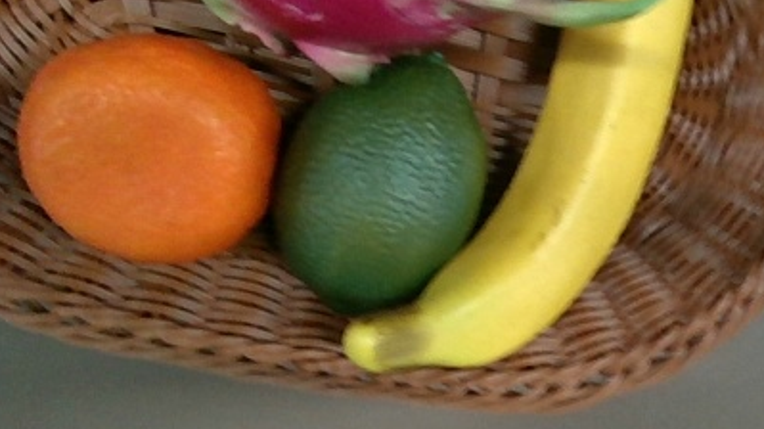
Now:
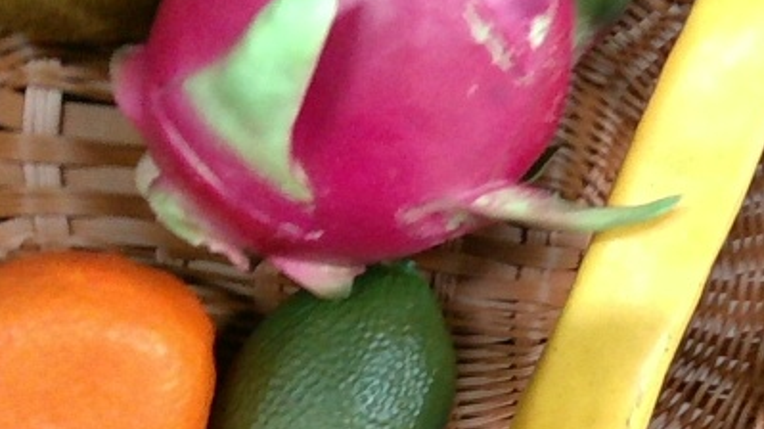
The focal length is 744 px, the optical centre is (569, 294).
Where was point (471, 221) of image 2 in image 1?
[464, 11]
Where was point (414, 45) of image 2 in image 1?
out of view
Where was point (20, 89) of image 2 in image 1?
out of view
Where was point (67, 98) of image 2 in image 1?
out of view
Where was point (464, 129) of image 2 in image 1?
out of view
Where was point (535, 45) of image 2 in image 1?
out of view
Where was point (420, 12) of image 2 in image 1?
out of view
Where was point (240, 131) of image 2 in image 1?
out of view
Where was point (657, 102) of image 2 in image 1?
out of view
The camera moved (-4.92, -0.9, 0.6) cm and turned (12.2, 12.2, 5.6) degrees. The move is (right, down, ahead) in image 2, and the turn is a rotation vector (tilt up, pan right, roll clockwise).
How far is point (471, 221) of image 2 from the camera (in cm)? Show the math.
Match in image 1: (464, 11)
Lens distortion: small
Corrected for the turn = (464, 11) rotated by (-12.2, -12.2, -5.6) degrees = (285, 190)
Shift in x = 285 − 471 = -186 px
Pixels from centre = 285 − 569 = -284 px
Depth = (focal length × move right − pixels from centre × move ahead) / shift = (744 × (-4.92) − (-284) × 0.6) / (-186) = (-3660.48 − (-170.4)) / (-186) = -3490.08 / (-186) = 18.8 cm
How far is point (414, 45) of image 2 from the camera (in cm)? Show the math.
Match in image 1: out of view, so can't triangulate
Depth ≈ 15.2 cm
